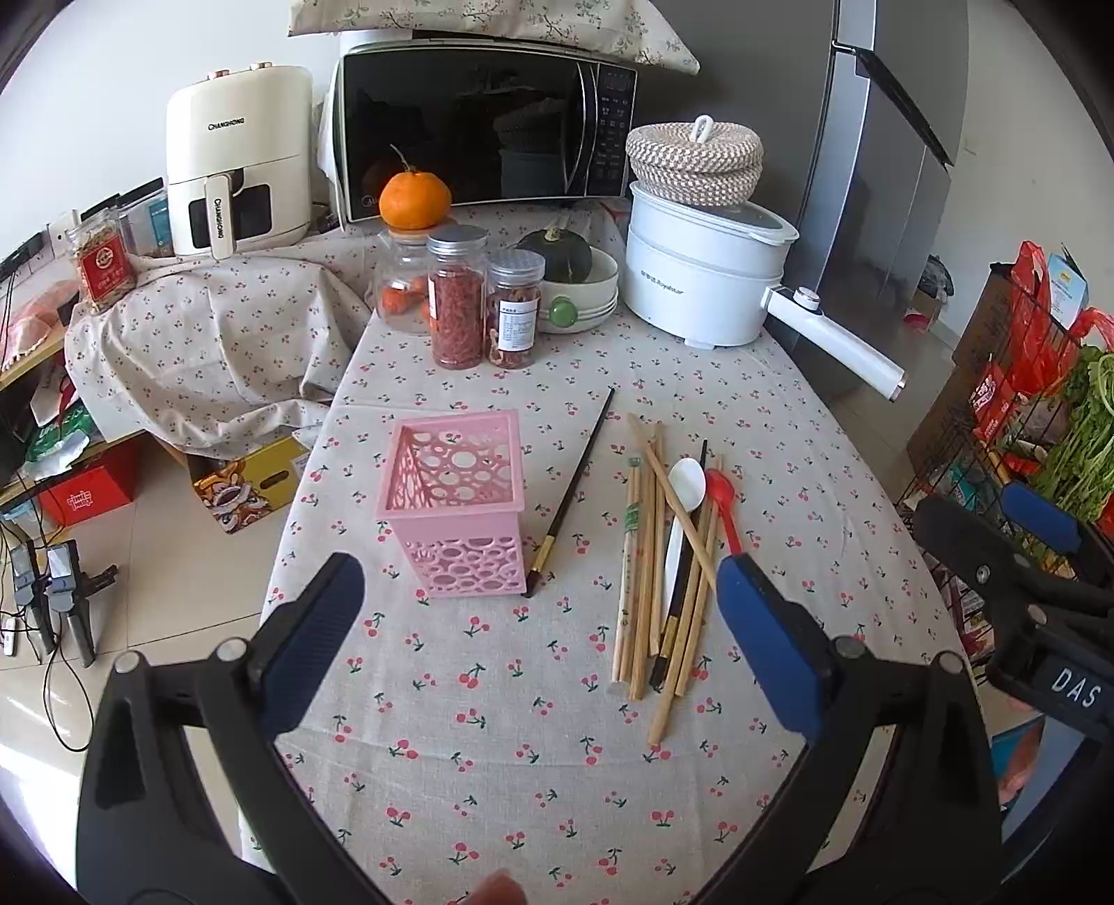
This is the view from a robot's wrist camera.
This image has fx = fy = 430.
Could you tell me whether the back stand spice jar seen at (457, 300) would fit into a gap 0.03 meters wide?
no
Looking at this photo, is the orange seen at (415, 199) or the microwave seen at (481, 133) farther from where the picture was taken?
the microwave
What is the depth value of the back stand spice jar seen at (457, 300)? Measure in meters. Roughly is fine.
0.40 meters
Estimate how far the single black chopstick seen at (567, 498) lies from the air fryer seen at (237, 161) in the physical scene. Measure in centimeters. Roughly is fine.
59 centimeters
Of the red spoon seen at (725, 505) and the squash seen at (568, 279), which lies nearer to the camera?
the red spoon
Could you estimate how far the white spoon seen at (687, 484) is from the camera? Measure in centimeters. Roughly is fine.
35 centimeters
